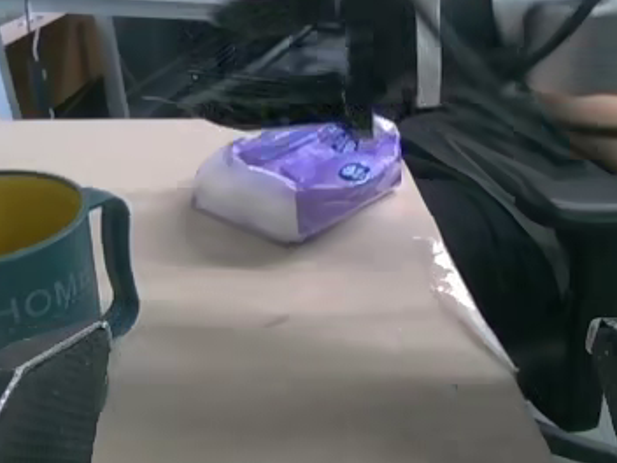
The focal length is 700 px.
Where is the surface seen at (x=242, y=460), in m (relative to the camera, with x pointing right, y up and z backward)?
(-0.027, -0.092, -0.270)

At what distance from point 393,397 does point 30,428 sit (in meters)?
0.254

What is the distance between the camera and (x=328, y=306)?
37.2 cm

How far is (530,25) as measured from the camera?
0.303 meters

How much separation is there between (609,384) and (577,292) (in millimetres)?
809

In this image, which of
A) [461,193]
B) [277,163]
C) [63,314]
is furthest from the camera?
[461,193]

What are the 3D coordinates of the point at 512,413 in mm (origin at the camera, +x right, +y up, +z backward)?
(90, -81, -302)

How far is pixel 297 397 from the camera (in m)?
0.307

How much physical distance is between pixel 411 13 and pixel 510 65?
0.055 meters

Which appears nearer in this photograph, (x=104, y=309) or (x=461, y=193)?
(x=104, y=309)

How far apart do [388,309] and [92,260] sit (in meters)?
0.163

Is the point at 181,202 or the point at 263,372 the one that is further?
the point at 181,202

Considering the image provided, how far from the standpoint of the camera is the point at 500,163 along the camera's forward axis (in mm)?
934

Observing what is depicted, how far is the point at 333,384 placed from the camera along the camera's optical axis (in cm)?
31.5

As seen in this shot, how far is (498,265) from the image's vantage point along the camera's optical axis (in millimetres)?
911

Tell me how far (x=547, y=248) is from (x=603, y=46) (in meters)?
0.638

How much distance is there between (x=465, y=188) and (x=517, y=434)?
2.278ft

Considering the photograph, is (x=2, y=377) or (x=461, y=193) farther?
(x=461, y=193)

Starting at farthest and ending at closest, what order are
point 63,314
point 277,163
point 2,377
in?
point 277,163
point 63,314
point 2,377

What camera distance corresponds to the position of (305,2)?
30.5 centimetres

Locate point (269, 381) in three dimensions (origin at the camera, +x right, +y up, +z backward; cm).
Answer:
(-1.8, -6.9, -31.5)

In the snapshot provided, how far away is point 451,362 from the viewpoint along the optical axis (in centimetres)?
33.4

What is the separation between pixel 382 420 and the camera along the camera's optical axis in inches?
11.61
